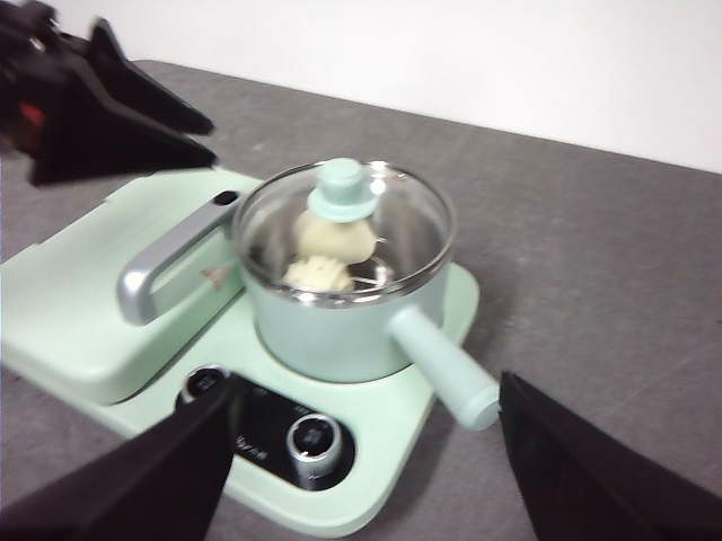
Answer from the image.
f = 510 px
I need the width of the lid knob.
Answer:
Around 0.039 m, I'd say.
